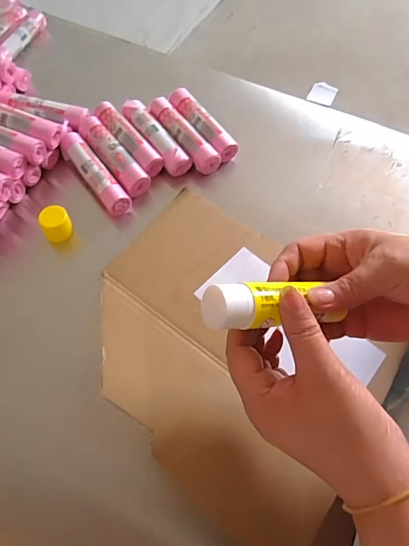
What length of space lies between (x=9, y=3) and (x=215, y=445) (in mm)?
713

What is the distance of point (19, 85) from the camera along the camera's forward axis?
49.7cm

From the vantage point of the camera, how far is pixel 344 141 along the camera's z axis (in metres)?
0.50

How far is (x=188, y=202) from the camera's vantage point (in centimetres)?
43.5

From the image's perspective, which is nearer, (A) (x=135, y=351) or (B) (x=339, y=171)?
(A) (x=135, y=351)

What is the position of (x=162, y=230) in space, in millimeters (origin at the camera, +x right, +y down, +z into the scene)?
(-47, -48, 415)

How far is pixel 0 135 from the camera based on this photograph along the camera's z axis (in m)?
0.40

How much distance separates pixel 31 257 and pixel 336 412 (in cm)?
38.2

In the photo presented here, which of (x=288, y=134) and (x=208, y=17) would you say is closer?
(x=288, y=134)

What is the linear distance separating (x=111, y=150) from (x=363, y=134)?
32.8 cm

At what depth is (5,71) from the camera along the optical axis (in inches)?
18.34

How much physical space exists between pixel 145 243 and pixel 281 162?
0.21 m

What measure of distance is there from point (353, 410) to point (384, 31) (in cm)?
178.2

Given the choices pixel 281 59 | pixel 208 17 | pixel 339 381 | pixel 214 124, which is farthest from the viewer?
pixel 208 17

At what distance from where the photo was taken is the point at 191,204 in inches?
17.07

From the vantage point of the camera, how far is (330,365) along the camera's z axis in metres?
0.22

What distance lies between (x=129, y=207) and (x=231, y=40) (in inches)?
52.16

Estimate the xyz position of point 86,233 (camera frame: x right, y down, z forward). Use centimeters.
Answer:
(-15.5, -5.2, 48.3)

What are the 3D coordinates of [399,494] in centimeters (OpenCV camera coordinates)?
(9.4, 10.7, 19.8)

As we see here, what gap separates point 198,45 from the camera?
4.522 feet

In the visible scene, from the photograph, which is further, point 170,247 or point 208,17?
point 208,17

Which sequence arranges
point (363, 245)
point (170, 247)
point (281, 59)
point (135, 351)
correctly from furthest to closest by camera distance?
point (281, 59)
point (170, 247)
point (135, 351)
point (363, 245)

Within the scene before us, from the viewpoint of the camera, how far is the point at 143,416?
1.033 feet
